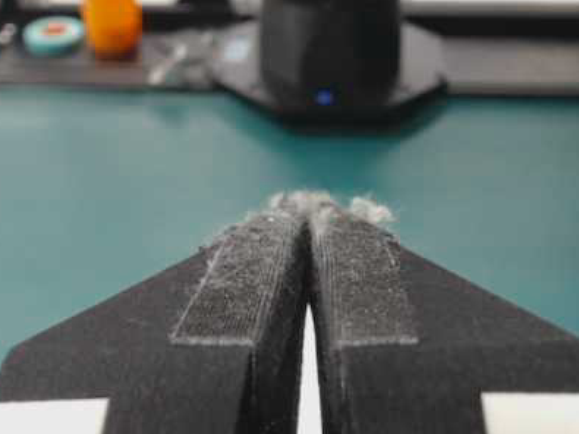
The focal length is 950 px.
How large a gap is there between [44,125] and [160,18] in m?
0.21

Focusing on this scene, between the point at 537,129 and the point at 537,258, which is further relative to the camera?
the point at 537,129

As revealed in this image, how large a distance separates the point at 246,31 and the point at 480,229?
13.37 inches

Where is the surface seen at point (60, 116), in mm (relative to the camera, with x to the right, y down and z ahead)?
(-190, -84, 798)

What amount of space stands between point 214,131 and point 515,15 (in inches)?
14.14

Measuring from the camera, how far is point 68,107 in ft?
2.66

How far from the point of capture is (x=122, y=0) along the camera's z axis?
876 millimetres

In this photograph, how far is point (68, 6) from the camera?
3.154 feet

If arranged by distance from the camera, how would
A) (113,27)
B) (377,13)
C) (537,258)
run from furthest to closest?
1. (113,27)
2. (377,13)
3. (537,258)

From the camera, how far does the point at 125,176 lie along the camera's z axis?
0.72 meters

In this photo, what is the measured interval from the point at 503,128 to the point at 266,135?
19.7cm

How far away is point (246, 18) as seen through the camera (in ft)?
3.06

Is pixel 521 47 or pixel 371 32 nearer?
pixel 371 32

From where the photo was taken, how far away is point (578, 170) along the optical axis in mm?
726

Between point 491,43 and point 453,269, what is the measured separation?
0.38 m

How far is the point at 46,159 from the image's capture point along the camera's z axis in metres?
0.74

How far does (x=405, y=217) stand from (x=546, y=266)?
104mm

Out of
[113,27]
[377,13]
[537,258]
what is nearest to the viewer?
[537,258]

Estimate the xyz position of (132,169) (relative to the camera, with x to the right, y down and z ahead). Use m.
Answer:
(-0.118, -0.036, 0.724)

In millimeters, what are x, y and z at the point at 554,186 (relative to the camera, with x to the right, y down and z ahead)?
(198, -22, 705)

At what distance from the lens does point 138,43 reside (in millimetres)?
915

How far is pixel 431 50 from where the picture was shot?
0.85 metres

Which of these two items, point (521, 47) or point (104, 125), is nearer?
point (104, 125)
